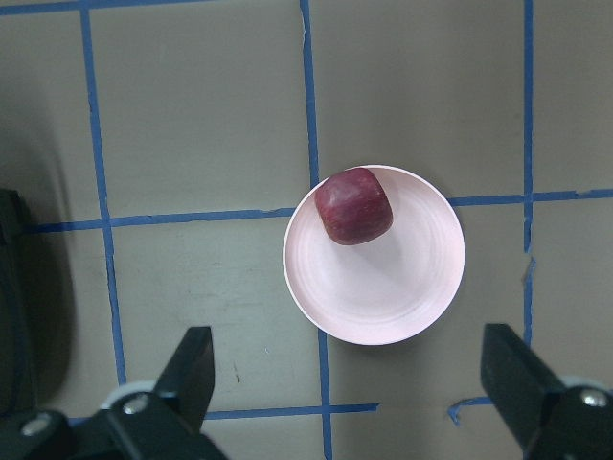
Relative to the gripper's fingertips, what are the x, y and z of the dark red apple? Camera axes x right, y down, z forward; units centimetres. (2.4, -6.4, 26.7)
